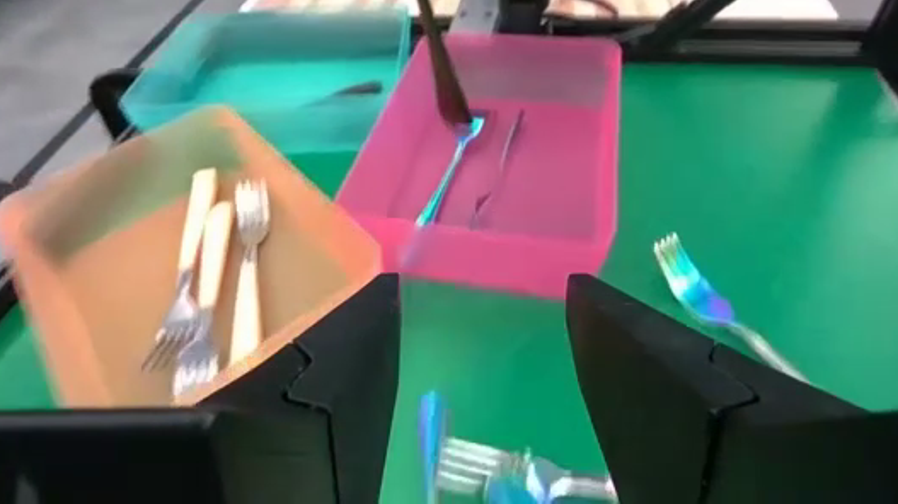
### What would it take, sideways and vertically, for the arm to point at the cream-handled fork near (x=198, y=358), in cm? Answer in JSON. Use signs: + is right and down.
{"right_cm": -16.5, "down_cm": 16.4}

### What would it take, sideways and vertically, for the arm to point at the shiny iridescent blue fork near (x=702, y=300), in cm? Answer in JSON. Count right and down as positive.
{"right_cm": 17.2, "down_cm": 13.4}

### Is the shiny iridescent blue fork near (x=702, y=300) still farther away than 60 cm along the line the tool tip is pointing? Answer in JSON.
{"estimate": false}

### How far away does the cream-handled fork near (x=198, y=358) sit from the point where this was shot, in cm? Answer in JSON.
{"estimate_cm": 36.1}

